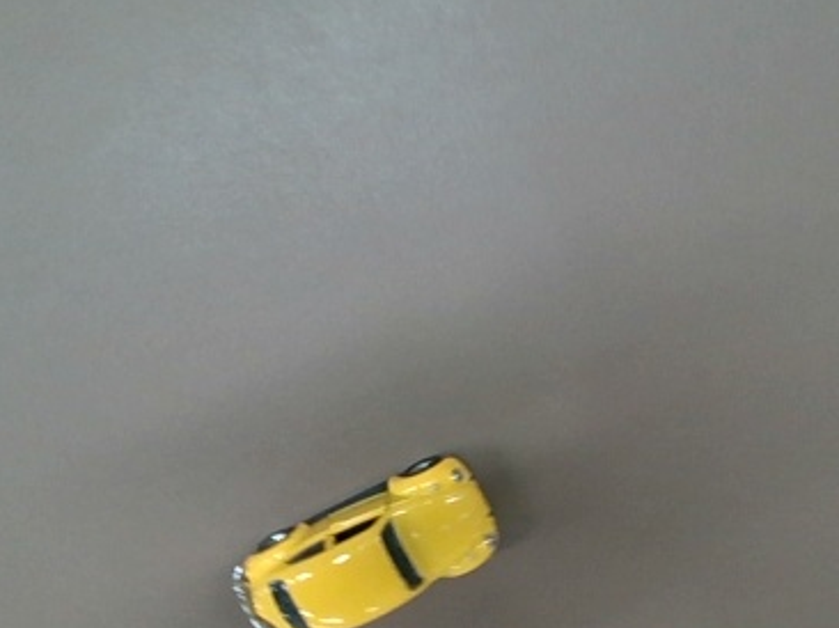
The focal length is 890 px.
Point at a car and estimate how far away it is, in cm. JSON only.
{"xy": [370, 548], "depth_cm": 34.4}
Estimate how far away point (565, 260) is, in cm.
35.3
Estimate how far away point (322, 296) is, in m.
0.354
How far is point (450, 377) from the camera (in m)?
0.364
